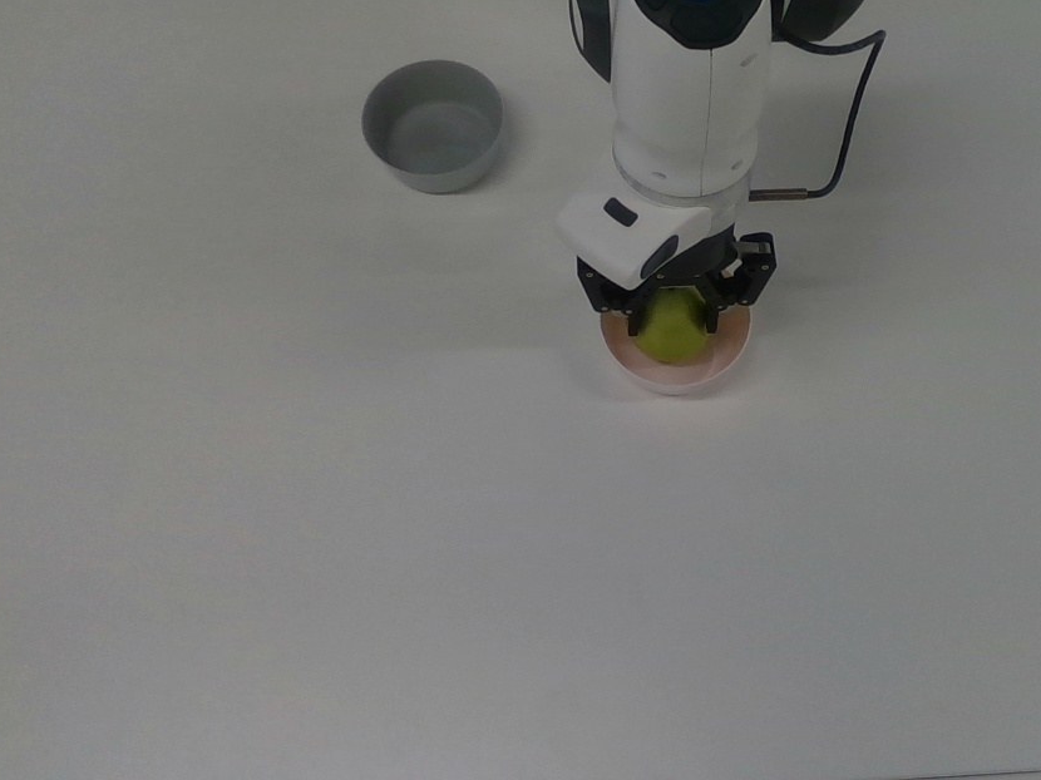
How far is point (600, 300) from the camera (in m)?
0.806
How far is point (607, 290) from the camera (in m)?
0.818
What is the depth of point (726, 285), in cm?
82.8
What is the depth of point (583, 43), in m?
0.637
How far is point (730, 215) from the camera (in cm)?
68.3
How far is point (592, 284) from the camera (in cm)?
78.5
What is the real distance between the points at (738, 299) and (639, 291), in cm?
7.8
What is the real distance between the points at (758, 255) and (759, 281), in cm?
2.4
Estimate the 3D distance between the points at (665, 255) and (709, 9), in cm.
16.6
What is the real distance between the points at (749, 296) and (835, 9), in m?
0.236
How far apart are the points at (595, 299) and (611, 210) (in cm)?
15.1
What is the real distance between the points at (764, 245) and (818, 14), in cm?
18.2
